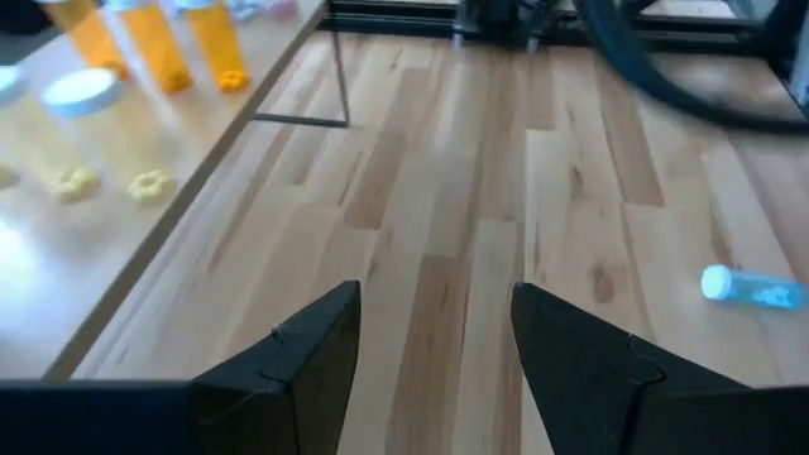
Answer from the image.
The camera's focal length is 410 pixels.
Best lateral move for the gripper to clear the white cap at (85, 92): right.
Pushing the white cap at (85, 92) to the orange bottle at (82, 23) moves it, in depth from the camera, farther
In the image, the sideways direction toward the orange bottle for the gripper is left.
